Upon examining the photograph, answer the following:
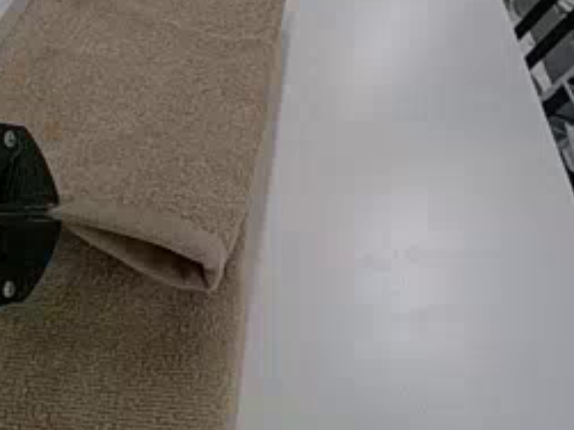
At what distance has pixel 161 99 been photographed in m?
0.29

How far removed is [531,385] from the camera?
305 mm

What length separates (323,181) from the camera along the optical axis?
1.072ft

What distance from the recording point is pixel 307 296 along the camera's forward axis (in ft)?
0.89

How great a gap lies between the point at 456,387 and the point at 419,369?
0.89 inches

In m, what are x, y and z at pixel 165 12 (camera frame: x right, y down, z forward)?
(-0.086, -0.143, 0.341)

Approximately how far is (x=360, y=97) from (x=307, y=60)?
5.1 cm

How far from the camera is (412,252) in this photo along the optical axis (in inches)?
12.81

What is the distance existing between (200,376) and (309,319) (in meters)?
0.07

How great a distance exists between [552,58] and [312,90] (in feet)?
9.71

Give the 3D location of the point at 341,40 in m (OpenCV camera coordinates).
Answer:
(0.046, -0.151, 0.436)

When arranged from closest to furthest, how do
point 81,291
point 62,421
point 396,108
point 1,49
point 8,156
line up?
1. point 8,156
2. point 62,421
3. point 81,291
4. point 1,49
5. point 396,108

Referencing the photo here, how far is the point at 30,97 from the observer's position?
261 millimetres

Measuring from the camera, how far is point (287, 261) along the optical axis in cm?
27.8

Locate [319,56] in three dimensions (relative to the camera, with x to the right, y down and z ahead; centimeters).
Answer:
(2.5, -12.9, 40.7)

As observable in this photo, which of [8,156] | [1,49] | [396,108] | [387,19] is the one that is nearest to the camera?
[8,156]

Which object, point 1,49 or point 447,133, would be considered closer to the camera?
point 1,49

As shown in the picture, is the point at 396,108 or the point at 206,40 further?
the point at 396,108

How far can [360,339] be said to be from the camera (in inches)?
10.64

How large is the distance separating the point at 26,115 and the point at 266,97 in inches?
5.90

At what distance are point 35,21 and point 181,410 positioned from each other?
24.6 centimetres

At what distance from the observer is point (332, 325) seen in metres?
0.27

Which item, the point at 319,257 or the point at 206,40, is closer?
the point at 319,257
